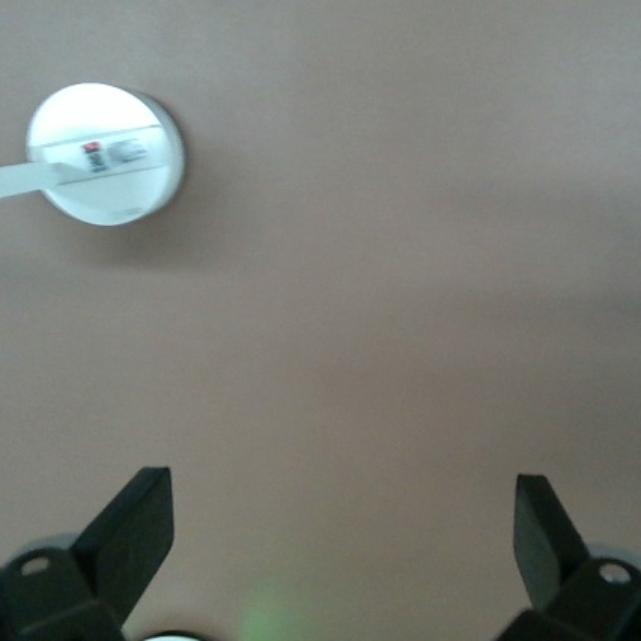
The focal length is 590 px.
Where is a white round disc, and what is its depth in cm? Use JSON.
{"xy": [103, 130], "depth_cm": 48.6}
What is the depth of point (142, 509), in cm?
13.2
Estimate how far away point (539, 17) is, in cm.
49.7
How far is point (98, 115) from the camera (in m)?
0.480
